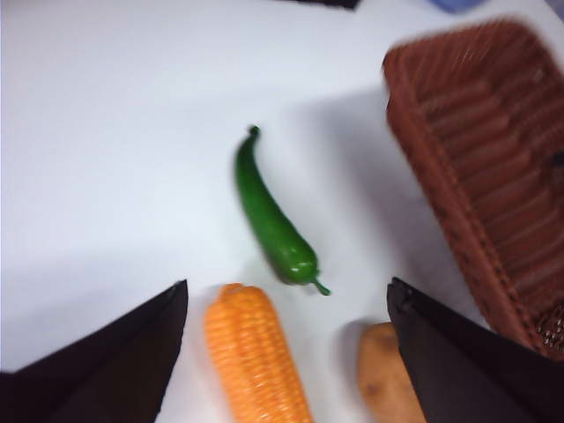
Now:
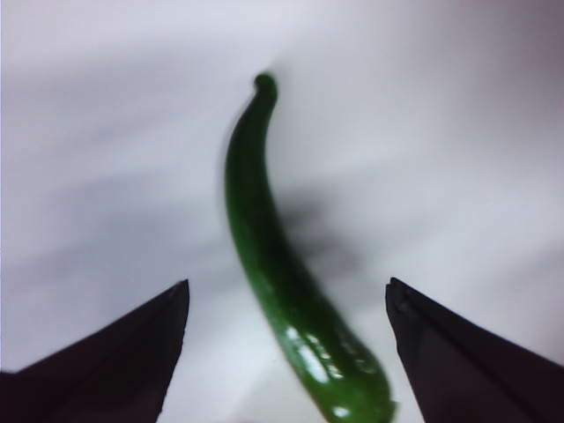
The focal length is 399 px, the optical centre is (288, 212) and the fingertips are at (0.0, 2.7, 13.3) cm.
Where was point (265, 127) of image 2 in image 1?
[253, 148]
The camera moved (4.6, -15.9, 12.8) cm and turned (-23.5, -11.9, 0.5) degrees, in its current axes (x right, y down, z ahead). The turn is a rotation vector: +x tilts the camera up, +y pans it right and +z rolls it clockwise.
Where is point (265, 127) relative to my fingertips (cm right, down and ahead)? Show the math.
Same point in image 1: (253, 148)
Lens distortion: small
With the camera's turn undone = (253, 148) rotated by (23.5, 11.9, -0.5) degrees = (337, -45)
Parallax in y = -45 − 127 = -172 px
Pixels from centre = -45 − 212 = -257 px
Depth = (focal length × move down − pixels from centre × move ahead) ÷ parallax = (399 × (-15.9) − (-257) × 12.8) ÷ (-172) = (-6344.1 − (-3289.6)) ÷ (-172) = -3054.5 ÷ (-172) = 17.8 cm
Right of the camera = (x − centre x) × depth ÷ focal length = (265 − 288) × 17.8 ÷ 399 = -1.0 cm
Down from the camera = (y − centre y) × depth ÷ focal length = (127 − 212) × 17.8 ÷ 399 = -3.8 cm
From the fingertips = (right, down, depth) − fingertips = (-1.0, -3.8, 17.8) − (0.0, 2.7, 13.3) = (-1.0, -6.5, 4.5) cm
Is that point where the fingertips would close? no
